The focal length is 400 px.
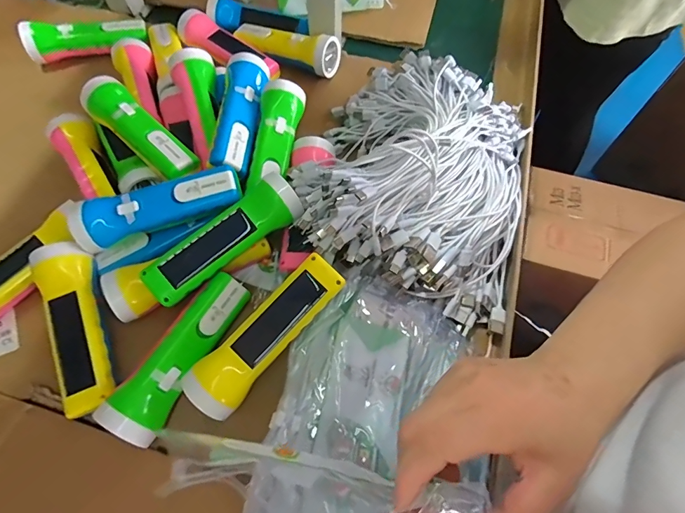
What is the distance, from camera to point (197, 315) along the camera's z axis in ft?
1.227

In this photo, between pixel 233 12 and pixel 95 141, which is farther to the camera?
pixel 233 12

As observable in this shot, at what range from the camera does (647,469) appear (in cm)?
22.8

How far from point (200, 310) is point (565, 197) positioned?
0.912 meters

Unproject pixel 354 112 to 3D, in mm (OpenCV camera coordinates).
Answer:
(14, -176, 483)

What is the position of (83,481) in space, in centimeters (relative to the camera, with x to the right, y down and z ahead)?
(-28.8, 25.0, 44.1)

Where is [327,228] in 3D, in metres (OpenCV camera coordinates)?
(-0.014, -0.027, 0.379)

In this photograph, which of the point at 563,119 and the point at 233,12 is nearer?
the point at 233,12

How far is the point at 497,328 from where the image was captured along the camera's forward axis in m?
0.390

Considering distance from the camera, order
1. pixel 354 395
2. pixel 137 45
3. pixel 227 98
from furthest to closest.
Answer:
1. pixel 137 45
2. pixel 227 98
3. pixel 354 395

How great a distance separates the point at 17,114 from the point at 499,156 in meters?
0.699

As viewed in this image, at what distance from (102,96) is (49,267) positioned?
208 mm

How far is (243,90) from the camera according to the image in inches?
18.28

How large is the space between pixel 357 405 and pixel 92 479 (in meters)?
0.337

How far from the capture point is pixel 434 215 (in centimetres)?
38.0

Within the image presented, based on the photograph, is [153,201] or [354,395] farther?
[153,201]

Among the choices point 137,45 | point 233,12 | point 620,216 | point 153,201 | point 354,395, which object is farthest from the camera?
point 620,216

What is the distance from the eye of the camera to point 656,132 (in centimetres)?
124.2

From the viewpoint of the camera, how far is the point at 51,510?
0.399 metres

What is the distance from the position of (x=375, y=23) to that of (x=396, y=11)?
1.73 inches

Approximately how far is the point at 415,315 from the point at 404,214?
10.3 cm

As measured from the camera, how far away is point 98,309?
0.387 m

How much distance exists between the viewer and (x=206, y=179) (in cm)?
39.0
